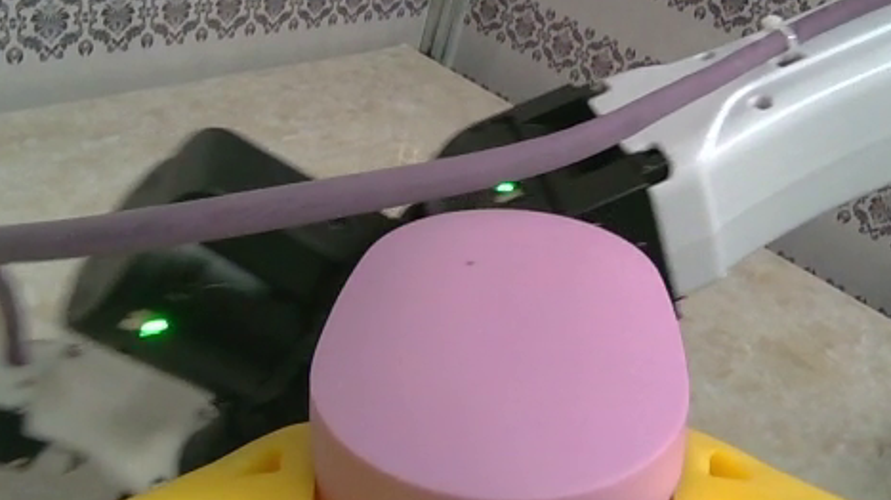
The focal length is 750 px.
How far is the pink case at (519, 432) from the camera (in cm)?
6.8
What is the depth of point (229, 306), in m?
0.207
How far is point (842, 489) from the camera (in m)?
0.510
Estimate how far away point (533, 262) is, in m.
0.089
